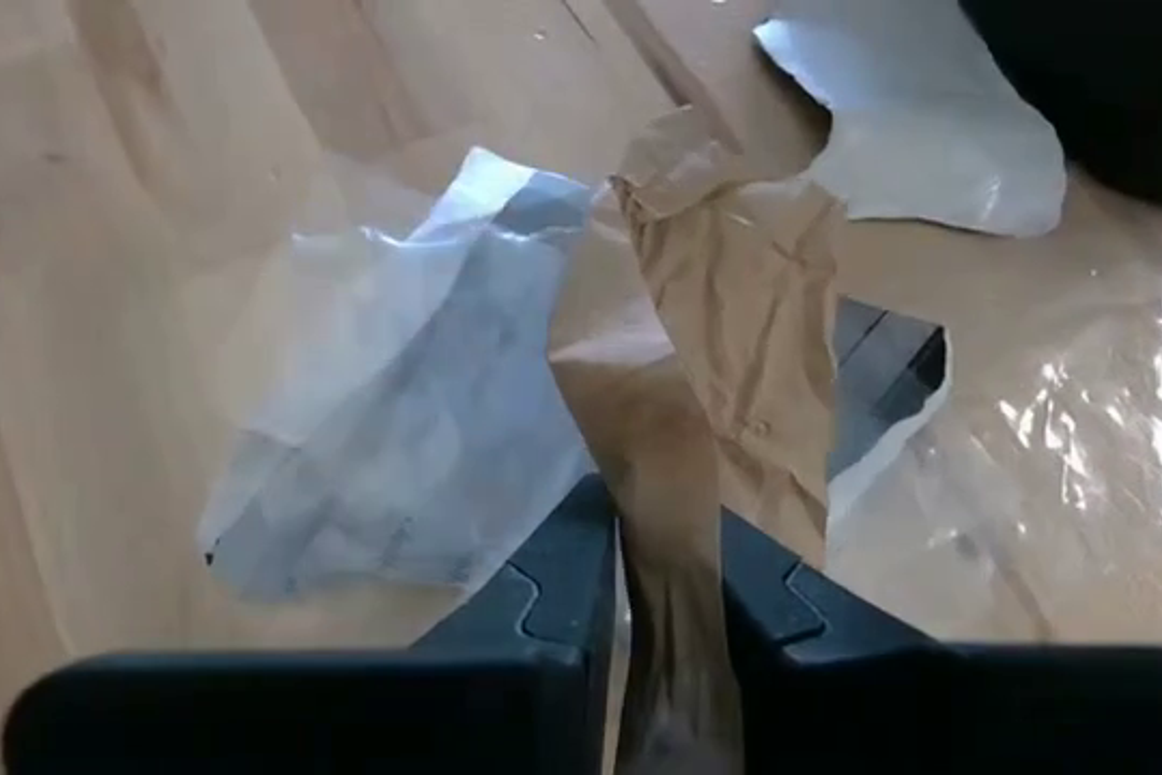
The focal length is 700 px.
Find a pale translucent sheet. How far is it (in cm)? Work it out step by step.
Location: (390, 399)
Opposite edges: (366, 583), (502, 158)
Apparent span = sqrt((502 - 366)**2 + (583 - 158)**2) = 446 px
Real span ~ 10.6 cm
Distance from the camera = focal length * real span / apparent span = 700 * 10.6 / 446 = 16.6 cm
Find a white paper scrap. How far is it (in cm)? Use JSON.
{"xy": [926, 119], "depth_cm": 18.8}
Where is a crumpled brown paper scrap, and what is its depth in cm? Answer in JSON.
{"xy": [713, 323], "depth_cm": 12.2}
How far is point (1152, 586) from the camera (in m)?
0.151
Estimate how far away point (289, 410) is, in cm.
15.2
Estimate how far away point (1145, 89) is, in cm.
16.7
